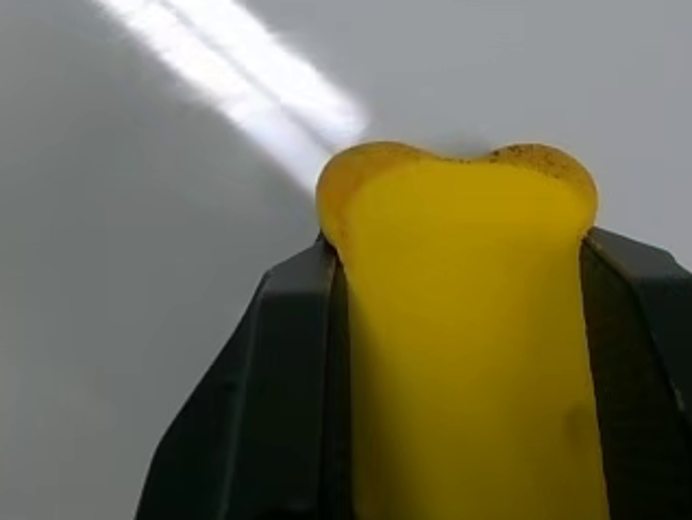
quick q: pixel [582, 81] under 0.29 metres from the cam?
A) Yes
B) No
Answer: A) Yes
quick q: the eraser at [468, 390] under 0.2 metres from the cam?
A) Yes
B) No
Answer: A) Yes
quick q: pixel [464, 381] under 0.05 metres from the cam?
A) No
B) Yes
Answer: A) No
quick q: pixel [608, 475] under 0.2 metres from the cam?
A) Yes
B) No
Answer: A) Yes
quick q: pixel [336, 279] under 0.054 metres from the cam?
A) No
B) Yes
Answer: A) No
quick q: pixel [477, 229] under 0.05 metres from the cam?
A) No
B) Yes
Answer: A) No
